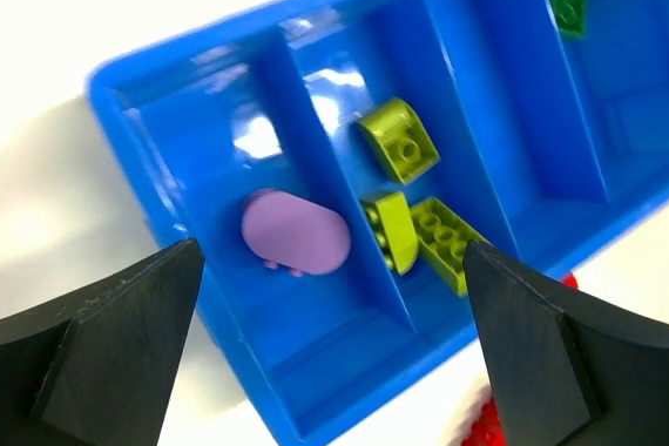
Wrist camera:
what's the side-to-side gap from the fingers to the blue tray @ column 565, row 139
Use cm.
right: 15.5 centimeters
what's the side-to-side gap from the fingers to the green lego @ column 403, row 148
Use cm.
right: 4.1 centimeters
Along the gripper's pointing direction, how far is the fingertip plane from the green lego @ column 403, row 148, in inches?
5.2 inches
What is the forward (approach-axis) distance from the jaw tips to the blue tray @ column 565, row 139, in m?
0.149 meters
